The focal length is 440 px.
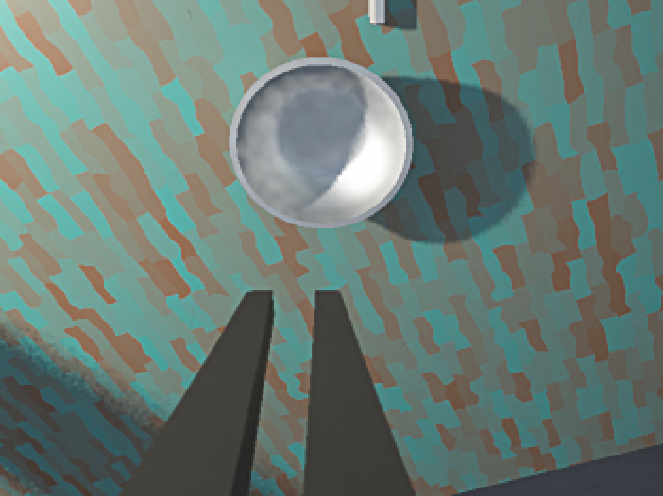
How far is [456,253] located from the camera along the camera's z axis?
263mm

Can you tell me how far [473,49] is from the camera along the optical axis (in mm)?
197

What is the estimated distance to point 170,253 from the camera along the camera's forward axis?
0.265m

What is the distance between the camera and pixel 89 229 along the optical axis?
0.255m

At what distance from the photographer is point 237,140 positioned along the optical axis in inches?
7.66

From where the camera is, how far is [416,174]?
234 millimetres

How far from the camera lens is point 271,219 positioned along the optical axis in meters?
0.251

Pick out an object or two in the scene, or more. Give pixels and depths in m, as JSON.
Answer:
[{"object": "bowl", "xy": [322, 142], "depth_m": 0.220}]

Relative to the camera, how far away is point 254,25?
191 millimetres
